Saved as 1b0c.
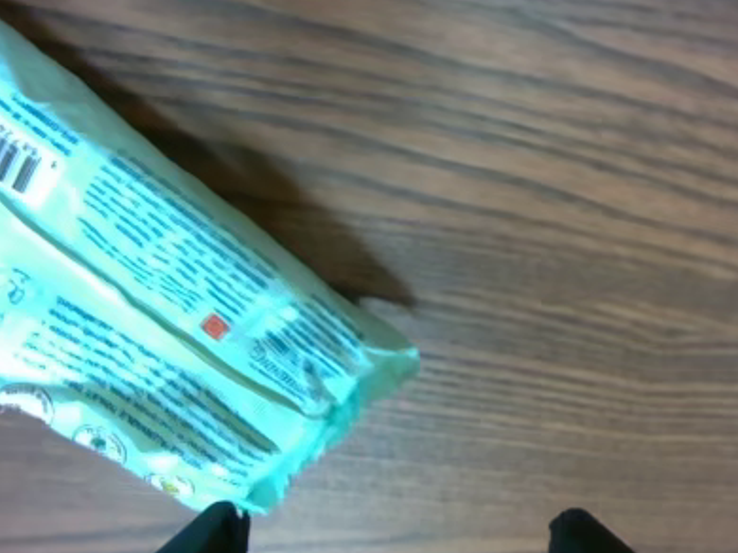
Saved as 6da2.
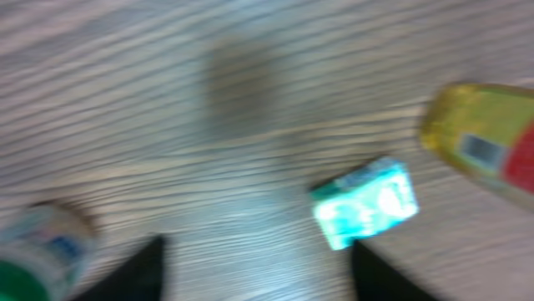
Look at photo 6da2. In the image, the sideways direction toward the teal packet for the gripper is right.
